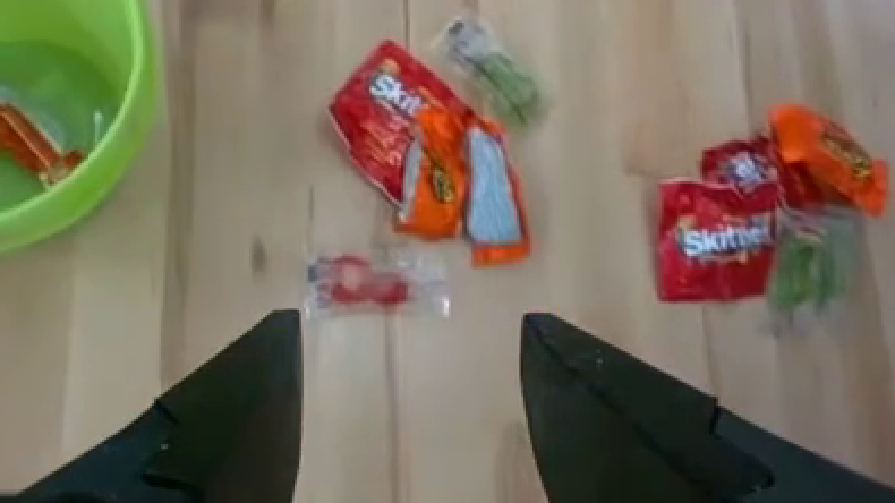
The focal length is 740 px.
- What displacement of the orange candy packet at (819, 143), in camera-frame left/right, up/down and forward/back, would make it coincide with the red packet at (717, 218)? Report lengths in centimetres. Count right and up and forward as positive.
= [-7.2, -4.5, -1.9]
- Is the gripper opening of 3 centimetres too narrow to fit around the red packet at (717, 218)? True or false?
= true
